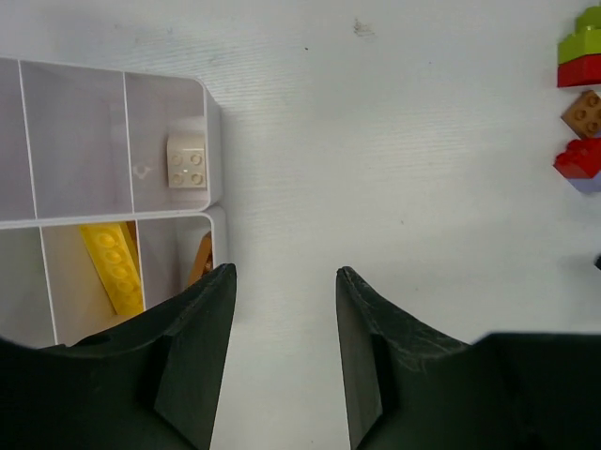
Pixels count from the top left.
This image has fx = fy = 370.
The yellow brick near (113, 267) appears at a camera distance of twenty-eight centimetres.
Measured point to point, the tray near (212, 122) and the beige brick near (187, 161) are four centimetres apart.
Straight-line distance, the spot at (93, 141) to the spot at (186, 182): eight centimetres.
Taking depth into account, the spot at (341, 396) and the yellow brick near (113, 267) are twenty-five centimetres apart.
